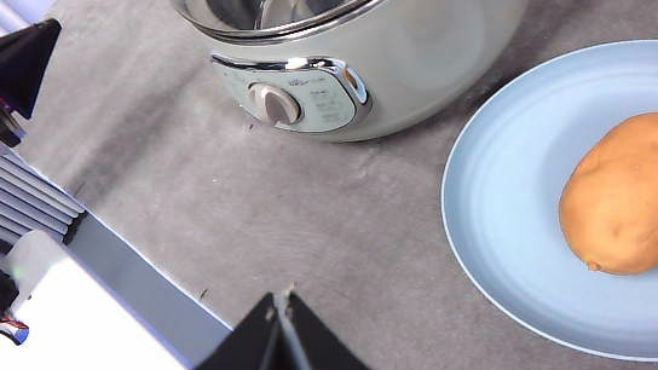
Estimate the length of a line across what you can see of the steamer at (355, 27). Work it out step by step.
True size ≈ 21.8 cm
Opposite edges: (195, 27), (517, 27)
Size in pixels = 517 - 195 = 322 px
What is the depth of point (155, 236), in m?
0.493
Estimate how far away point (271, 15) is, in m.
0.438
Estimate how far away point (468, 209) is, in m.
0.359
